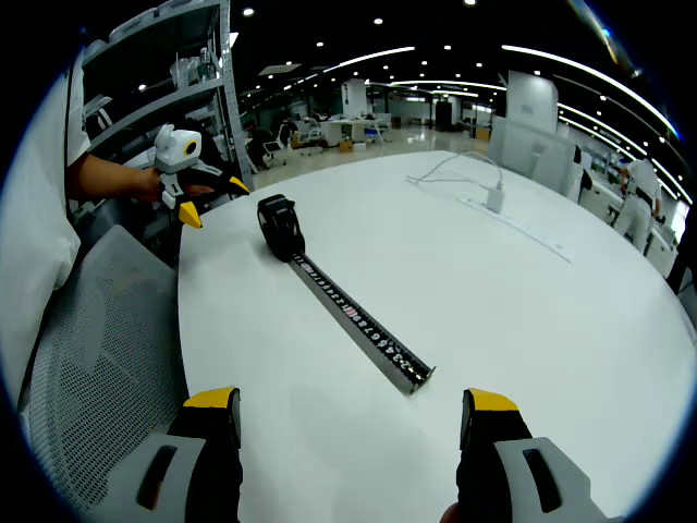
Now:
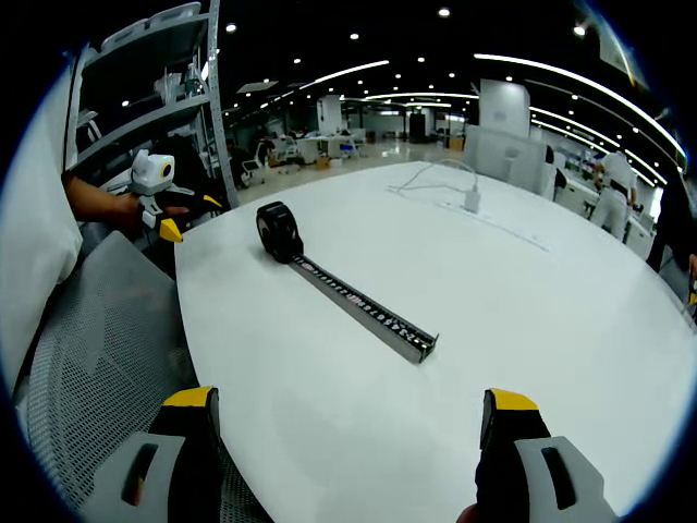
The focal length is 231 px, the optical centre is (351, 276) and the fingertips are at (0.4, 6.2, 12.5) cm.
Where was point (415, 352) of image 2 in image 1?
[407, 383]
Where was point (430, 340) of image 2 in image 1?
[426, 371]
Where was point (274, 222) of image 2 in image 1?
[273, 218]
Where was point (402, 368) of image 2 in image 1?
[393, 394]
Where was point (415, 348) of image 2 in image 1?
[408, 378]
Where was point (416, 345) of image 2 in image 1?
[409, 375]
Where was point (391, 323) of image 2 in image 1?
[386, 344]
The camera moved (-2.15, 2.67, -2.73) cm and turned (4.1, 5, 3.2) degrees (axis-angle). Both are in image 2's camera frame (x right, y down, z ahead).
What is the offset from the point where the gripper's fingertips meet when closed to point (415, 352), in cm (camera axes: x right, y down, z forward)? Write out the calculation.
Same point in image 1: (407, 383)
Lens distortion: small
With the camera's turn undone = (407, 383) rotated by (-4.1, -5, -3.2) degrees = (394, 399)
Parallax in y = 399 - 352 = 47 px
Pixels from centre = 399 - 276 = 123 px
Depth = (focal length · move down - pixels from centre · move ahead) / parallax = (231 · 2.67 - 123 · (-2.73)) / 47 = (616.77 - (-335.79)) / 47 = 952.56 / 47 = 20.3 cm
Right of the camera ≈ 6.0 cm
Down from the camera ≈ 7.1 cm
Offset = (right, down, depth) - fingertips = (6.0, 7.1, 20.3) - (0.4, 6.2, 12.5) = (5.6, 0.9, 7.8) cm
Between the fingers? no
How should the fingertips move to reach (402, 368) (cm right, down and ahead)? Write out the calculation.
Same point in image 1: (393, 394)
Lens distortion: too large to triangulate
Estimated depth ≈ 18.6 cm
Right of the camera ≈ 4.4 cm
Down from the camera ≈ 8.0 cm
Offset = (right, down, depth) - fingertips = (4.4, 8.0, 18.6) - (0.4, 6.2, 12.5) = (4.0, 1.8, 6.1) cm
Between the fingers? no
